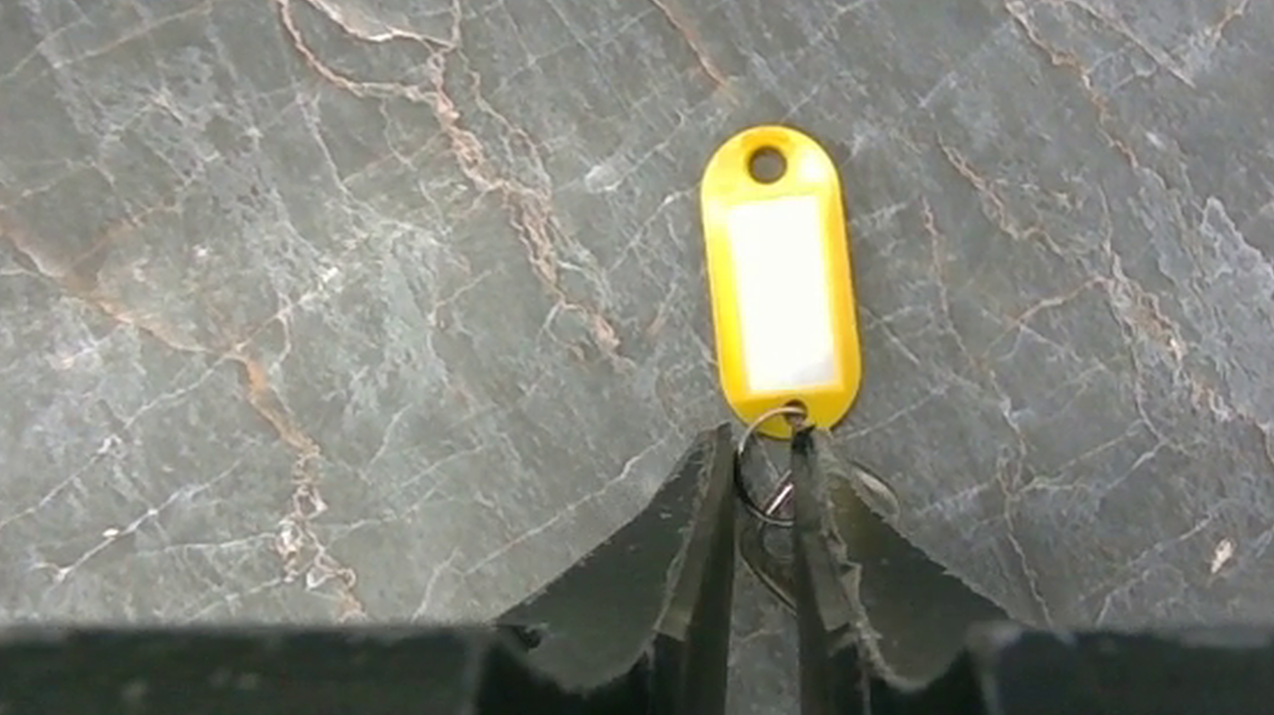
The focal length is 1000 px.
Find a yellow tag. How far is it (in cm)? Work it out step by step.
Position in the image: (774, 208)
Endpoints: (763, 126), (794, 399)
Span in pixels = √((794 − 763)² + (399 − 126)²) = 275 px
Real span ≈ 4.3 cm
Depth = focal length × real span ÷ span in pixels = 1000 × 4.3 ÷ 275 = 15.6 cm
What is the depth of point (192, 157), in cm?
14.7
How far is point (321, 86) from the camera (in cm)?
15.1
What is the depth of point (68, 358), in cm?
14.3
